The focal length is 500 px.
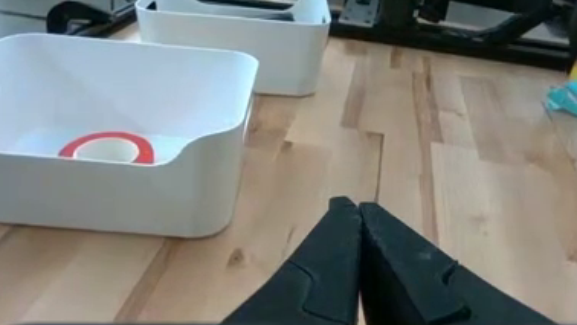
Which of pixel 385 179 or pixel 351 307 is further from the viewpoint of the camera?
pixel 385 179

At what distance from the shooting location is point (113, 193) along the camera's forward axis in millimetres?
292

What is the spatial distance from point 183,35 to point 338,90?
17.2cm

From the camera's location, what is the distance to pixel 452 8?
858mm

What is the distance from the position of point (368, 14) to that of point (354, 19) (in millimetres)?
30

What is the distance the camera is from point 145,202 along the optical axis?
293mm

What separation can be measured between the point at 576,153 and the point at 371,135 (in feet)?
0.646

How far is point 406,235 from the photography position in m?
0.085

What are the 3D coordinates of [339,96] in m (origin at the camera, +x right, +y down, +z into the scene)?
(0.055, -0.070, 0.523)

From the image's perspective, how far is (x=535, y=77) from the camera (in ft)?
2.060

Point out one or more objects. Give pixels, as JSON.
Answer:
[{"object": "white bin", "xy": [83, 135]}]

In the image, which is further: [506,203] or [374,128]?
[374,128]

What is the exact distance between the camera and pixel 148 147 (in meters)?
0.373

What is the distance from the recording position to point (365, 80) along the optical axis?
1.873 ft

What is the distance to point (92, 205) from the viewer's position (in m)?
0.296

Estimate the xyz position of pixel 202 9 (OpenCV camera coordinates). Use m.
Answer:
(-0.107, -0.191, 0.613)

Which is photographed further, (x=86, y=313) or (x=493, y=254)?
(x=493, y=254)

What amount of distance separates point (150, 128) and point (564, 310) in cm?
31.5
